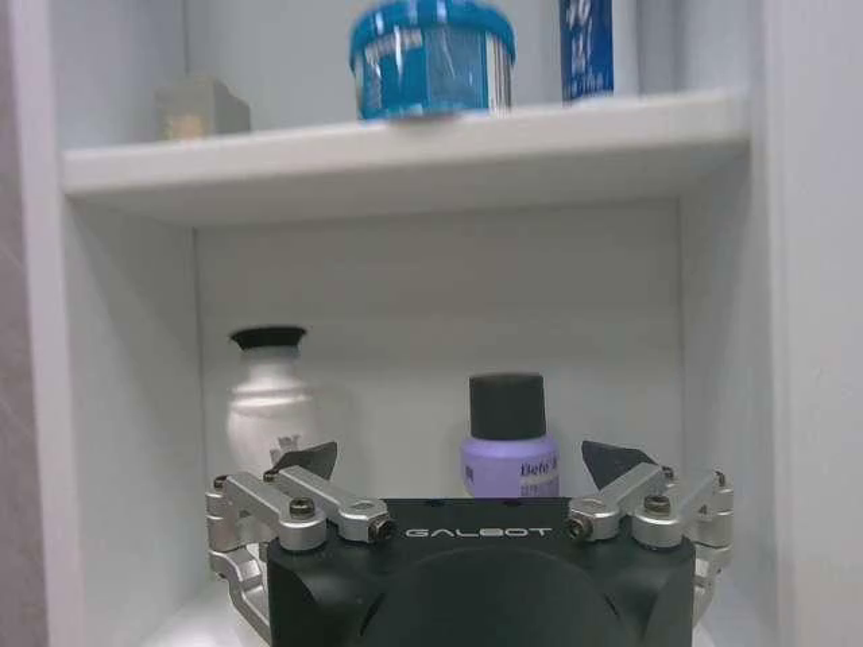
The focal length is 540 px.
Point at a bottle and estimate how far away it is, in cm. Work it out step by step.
Position in the image: (507, 452)
Edges: (471, 436), (548, 436)
Size in the image = 548 − 471 = 77 px
Physical size ≈ 3.3 cm
Distance from the camera = focal length × physical size / size in the image = 540 × 3.3 / 77 = 23.1 cm
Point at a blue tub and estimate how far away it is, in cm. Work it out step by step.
Position in the image: (426, 57)
Edges: (351, 62), (513, 51)
Size in the image = √((513 − 351)² + (62 − 51)²) = 162 px
Physical size ≈ 6.2 cm
Distance from the camera = focal length × physical size / size in the image = 540 × 6.2 / 162 = 20.7 cm
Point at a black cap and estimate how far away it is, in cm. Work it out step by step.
Position in the image: (507, 401)
Edges: (471, 408), (544, 405)
Size in the image = √((544 − 471)² + (408 − 405)²) = 73 px
Physical size ≈ 3.1 cm
Distance from the camera = focal length × physical size / size in the image = 540 × 3.1 / 73 = 22.9 cm
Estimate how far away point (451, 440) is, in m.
0.290
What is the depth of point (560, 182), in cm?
22.6
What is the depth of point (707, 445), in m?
0.237
